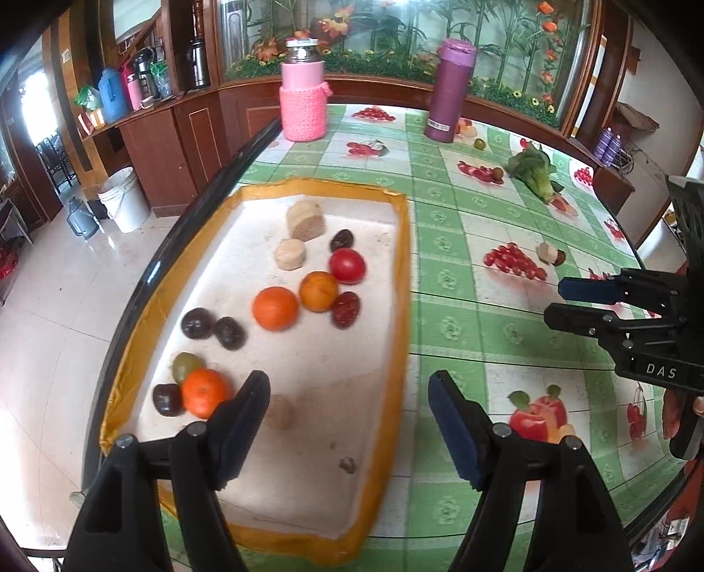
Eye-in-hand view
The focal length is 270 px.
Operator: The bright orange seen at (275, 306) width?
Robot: 34 millimeters
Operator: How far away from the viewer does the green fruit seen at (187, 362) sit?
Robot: 168 millimeters
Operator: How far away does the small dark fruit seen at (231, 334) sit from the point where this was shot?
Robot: 188 millimeters
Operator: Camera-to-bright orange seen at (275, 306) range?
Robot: 189 millimeters
